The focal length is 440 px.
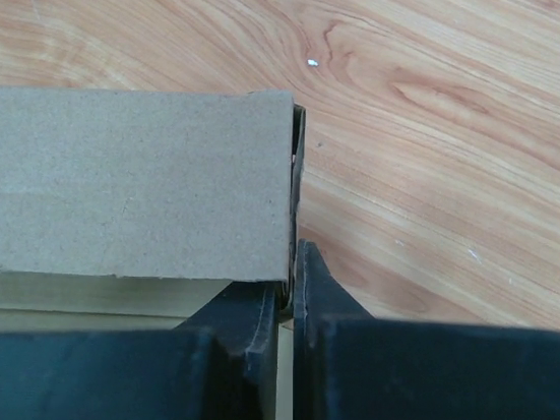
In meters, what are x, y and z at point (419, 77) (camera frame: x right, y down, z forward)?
(0.069, -0.065, 0.212)

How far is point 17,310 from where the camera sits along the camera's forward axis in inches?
7.41

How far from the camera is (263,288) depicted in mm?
100

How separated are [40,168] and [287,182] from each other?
0.057m

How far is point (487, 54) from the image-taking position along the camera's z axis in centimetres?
21.6

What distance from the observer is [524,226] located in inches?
7.66

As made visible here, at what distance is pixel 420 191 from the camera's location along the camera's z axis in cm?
19.8

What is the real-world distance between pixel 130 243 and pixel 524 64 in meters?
0.212

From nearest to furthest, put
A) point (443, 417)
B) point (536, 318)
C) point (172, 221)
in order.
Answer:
point (443, 417) → point (172, 221) → point (536, 318)

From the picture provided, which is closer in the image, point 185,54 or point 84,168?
point 84,168

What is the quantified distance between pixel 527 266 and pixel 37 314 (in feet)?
0.704

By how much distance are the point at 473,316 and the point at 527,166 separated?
2.99 inches

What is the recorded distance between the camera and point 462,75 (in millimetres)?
213

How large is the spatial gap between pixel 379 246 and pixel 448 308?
0.128 feet

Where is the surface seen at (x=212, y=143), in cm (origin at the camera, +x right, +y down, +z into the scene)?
(-1.6, -1.6, 10.5)

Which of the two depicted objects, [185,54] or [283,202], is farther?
[185,54]

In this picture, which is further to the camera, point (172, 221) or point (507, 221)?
point (507, 221)

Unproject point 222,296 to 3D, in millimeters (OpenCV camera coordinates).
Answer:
(-13, 19, 97)

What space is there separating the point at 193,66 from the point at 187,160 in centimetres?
12.5

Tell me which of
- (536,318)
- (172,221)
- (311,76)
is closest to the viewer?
(172,221)

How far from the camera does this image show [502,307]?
0.186m

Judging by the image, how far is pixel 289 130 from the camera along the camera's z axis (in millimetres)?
109

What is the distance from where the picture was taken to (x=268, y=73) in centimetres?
21.1
